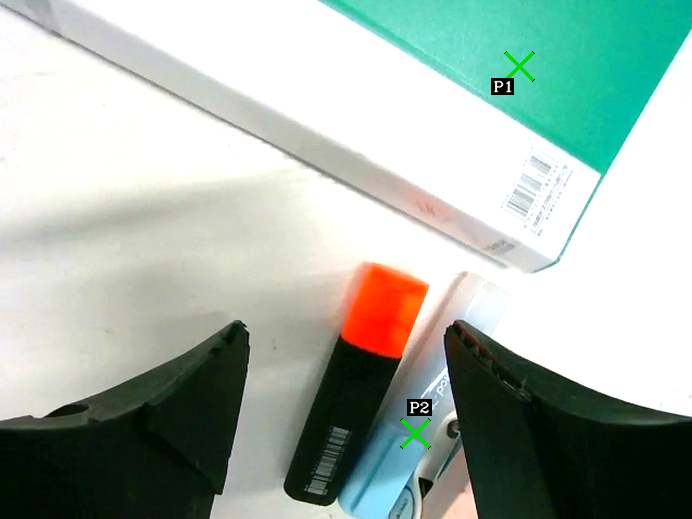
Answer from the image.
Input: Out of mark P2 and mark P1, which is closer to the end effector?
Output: mark P2
